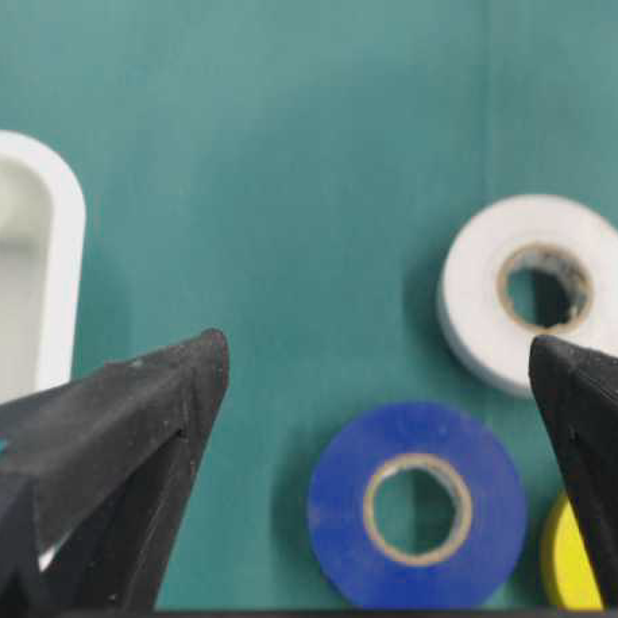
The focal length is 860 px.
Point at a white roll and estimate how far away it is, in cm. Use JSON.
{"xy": [551, 235], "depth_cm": 32.4}
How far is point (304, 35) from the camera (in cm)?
36.1
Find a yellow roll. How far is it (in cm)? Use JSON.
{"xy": [566, 567], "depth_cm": 28.9}
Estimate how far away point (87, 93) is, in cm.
34.4
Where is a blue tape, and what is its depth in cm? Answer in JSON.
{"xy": [371, 579], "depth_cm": 28.2}
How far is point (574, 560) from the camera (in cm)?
29.0
